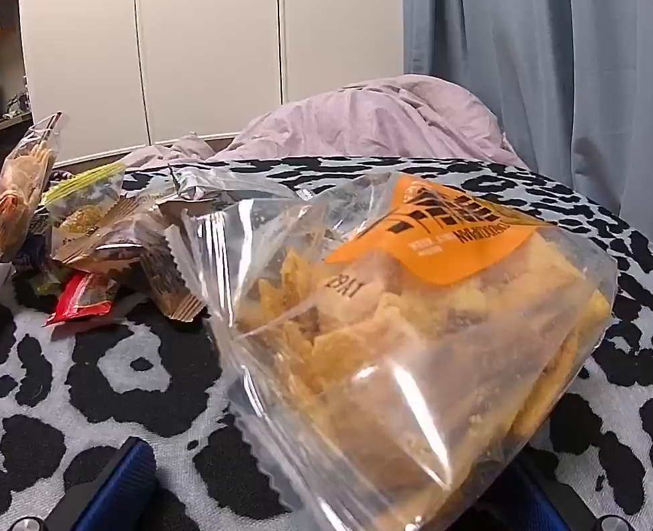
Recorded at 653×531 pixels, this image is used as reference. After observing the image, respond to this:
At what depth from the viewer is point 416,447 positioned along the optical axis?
61 millimetres

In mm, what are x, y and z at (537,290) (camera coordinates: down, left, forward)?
(4, -48, 85)

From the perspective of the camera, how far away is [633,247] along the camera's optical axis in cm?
24.3

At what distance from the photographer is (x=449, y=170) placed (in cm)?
34.1

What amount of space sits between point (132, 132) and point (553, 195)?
130.1 cm

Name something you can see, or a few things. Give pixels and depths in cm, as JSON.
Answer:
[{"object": "orange crisp bag", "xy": [408, 345], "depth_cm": 7.2}]

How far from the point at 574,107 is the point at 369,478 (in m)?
0.737

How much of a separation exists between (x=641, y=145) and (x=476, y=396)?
0.522 metres

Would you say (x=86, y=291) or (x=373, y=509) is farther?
(x=86, y=291)

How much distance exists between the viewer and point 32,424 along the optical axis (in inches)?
4.52

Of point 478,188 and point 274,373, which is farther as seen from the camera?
point 478,188

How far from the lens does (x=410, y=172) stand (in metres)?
0.334

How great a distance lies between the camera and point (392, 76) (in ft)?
4.016

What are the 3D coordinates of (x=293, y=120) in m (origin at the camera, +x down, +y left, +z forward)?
(-0.330, 0.072, 0.889)

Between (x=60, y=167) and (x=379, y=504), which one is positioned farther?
(x=60, y=167)

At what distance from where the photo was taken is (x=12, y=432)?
11.0 centimetres

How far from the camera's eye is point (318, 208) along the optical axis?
4.57 inches

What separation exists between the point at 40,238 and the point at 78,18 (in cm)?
132.7
